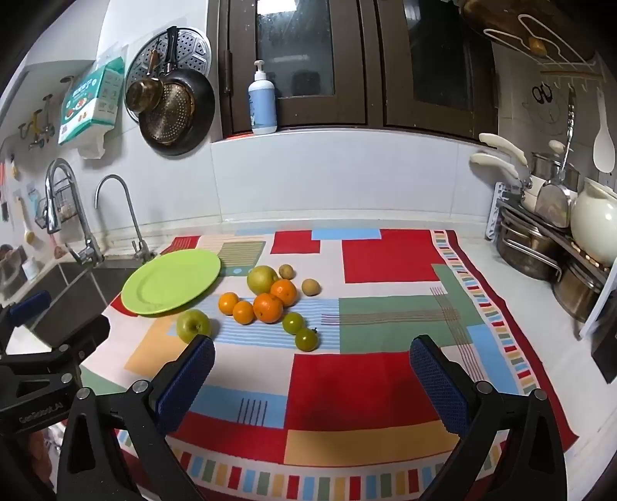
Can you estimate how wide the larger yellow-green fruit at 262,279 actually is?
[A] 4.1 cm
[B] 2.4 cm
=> [A]
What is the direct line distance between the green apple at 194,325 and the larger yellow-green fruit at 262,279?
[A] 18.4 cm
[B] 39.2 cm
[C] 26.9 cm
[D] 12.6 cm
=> [D]
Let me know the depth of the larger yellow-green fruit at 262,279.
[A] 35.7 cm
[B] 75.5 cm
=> [A]
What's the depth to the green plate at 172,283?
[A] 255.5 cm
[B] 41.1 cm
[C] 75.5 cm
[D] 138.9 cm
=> [B]
